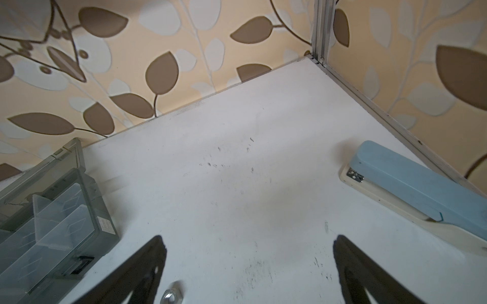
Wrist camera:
Is it untrue that the silver nut @ (175, 292) is not left of the blue stapler?
A) yes
B) no

A)

If a finger tracing straight across the picture must touch the silver nut @ (175, 292) before the blue stapler, does it start from the right or left?
A) left
B) right

A)

